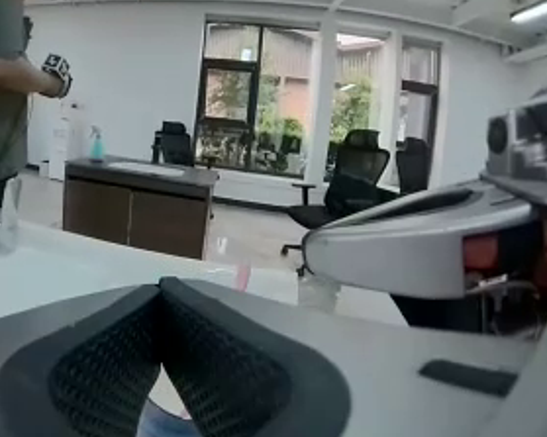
the point at (406, 151) depth (from camera) - 294 centimetres.
the point at (114, 153) depth from viewpoint - 335 centimetres.
deeper object, the point at (291, 10) vs the point at (32, 212) - The point at (291, 10).
the point at (387, 57) z-depth - 365 centimetres.
